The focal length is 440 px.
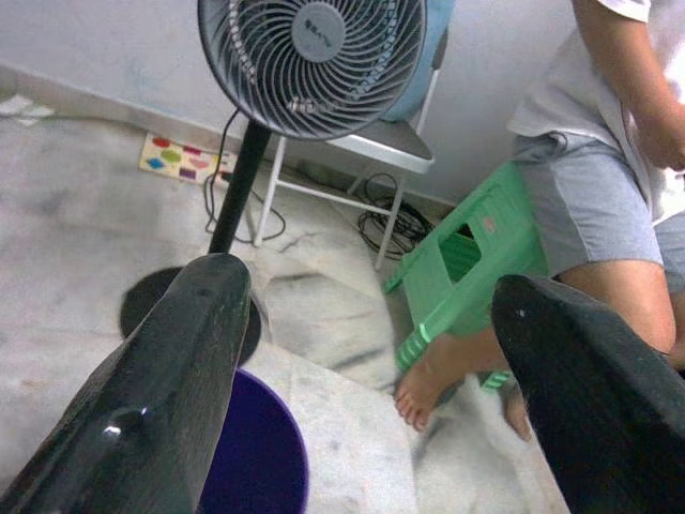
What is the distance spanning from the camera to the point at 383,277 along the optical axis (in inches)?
51.45

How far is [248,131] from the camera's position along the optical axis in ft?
2.181

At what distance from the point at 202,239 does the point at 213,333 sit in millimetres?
1085

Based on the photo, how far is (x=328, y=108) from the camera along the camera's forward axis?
532mm

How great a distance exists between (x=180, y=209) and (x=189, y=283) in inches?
44.96

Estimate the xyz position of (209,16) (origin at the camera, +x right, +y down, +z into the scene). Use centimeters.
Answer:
(-14.5, -25.7, 45.9)

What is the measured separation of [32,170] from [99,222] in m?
0.206

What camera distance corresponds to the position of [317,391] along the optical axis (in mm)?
942

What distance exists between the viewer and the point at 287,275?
1.143m

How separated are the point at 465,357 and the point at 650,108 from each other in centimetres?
54.2

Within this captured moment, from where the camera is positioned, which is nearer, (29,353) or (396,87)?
(396,87)

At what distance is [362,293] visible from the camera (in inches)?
47.99

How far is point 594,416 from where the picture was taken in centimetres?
6.6

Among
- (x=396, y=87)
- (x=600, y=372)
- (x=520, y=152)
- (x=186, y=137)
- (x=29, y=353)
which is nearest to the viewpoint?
(x=600, y=372)

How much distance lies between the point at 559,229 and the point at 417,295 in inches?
16.76

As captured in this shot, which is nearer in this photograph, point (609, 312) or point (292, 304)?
point (609, 312)

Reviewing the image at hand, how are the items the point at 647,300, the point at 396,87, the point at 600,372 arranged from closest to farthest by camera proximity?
1. the point at 600,372
2. the point at 396,87
3. the point at 647,300

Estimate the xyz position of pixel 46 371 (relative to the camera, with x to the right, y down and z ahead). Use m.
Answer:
(-0.518, 0.194, 0.752)

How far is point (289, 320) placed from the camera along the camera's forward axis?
1.043 metres

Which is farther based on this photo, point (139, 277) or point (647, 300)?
point (139, 277)

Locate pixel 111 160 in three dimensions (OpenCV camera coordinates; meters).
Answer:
(-0.624, -0.263, 1.155)

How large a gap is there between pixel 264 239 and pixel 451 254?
501 mm

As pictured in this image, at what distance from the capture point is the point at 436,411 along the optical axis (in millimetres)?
1043
